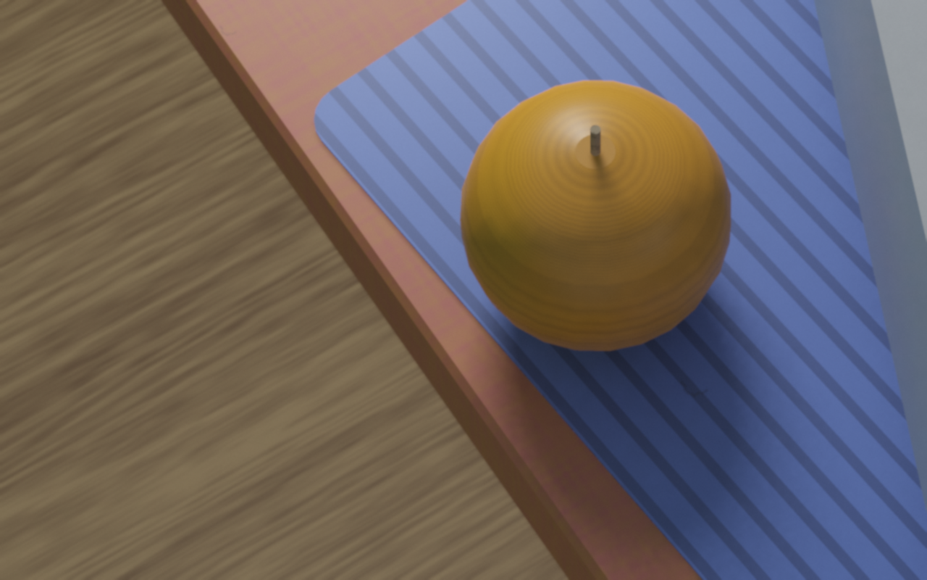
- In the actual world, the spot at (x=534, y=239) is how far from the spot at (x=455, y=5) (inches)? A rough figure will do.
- 5 in
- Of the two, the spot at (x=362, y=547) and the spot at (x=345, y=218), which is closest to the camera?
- the spot at (x=345, y=218)
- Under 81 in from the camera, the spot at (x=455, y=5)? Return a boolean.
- true
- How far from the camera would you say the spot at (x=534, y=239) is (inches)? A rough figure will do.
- 29 in
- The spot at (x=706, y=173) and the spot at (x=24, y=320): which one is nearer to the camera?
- the spot at (x=706, y=173)
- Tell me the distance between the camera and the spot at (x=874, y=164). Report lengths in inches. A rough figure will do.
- 30 in
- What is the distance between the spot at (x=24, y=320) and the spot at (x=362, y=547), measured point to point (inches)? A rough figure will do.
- 9 in
